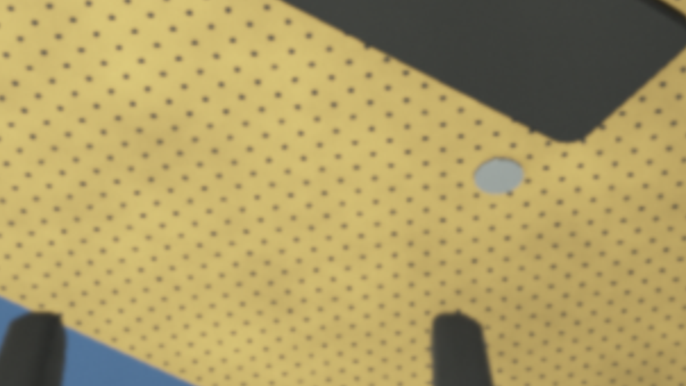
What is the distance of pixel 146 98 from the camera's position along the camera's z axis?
0.510m

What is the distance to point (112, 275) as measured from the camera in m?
0.591

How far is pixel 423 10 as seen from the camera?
1.543 ft

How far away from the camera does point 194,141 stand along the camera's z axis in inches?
20.79

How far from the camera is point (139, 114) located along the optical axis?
1.692 ft
